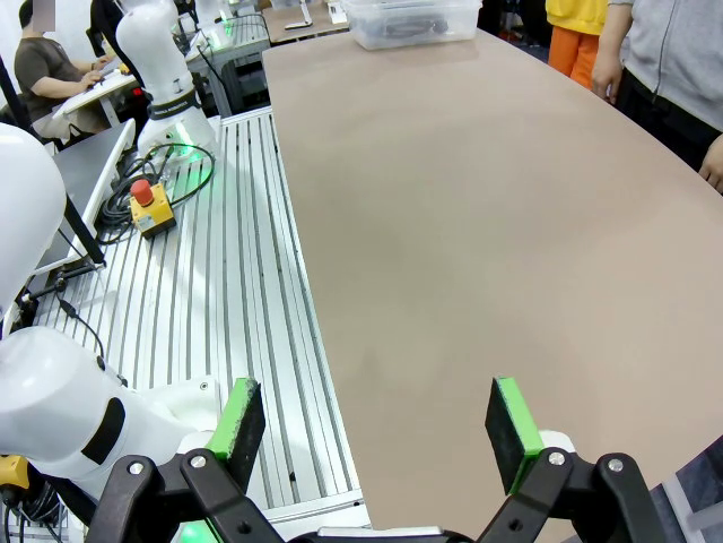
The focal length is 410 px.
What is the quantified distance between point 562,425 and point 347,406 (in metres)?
0.168

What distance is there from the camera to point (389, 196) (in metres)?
0.477

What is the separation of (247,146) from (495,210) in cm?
67.4

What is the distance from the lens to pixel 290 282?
0.605 metres

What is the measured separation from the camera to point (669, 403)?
0.874 ft

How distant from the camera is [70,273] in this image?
645 millimetres

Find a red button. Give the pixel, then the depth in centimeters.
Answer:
(140, 189), 65.8 centimeters

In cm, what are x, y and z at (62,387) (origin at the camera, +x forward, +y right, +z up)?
(23.5, -22.1, -7.7)

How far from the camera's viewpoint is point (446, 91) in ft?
2.196

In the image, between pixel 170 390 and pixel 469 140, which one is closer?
pixel 170 390

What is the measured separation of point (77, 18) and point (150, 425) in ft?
10.757

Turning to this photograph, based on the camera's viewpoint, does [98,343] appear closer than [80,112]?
Yes

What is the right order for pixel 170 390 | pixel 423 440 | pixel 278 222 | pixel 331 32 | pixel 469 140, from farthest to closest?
1. pixel 331 32
2. pixel 278 222
3. pixel 469 140
4. pixel 170 390
5. pixel 423 440

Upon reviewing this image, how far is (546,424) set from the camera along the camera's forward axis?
279 mm

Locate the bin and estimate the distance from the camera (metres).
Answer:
(412,23), 0.812 metres

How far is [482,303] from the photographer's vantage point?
360 mm

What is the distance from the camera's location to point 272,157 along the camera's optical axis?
2.810 feet

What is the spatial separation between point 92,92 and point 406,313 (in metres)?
2.256

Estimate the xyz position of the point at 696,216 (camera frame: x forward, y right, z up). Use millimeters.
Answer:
(406, 436, 85)
